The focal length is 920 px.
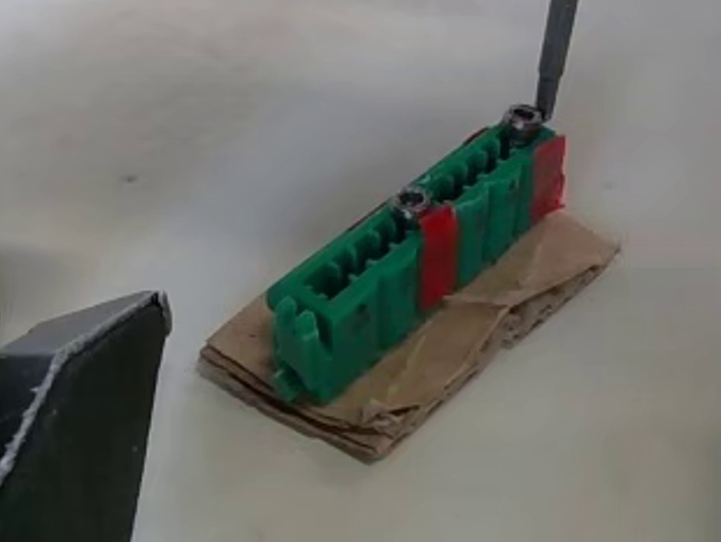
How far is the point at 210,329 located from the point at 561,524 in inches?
1.98

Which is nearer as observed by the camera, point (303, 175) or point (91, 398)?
point (91, 398)

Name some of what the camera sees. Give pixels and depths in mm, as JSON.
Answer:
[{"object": "green block", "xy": [410, 238], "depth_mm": 109}]

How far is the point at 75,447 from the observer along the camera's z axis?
7.6 centimetres

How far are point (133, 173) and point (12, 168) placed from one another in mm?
19

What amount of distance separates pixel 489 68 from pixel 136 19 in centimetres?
6.6

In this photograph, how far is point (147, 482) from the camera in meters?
0.105

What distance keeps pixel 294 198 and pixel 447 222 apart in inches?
1.30

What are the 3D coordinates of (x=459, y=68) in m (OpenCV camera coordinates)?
(0.017, -0.035, 0.160)

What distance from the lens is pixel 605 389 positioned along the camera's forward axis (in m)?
0.111

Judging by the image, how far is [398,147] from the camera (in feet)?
0.474

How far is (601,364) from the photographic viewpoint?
0.374ft

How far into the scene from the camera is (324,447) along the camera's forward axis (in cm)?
10.7

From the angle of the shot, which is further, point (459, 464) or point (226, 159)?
point (226, 159)

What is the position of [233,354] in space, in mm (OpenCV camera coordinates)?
(-15, 10, 112)

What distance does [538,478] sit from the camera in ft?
0.337

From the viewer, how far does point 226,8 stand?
0.574ft

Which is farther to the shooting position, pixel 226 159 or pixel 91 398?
pixel 226 159
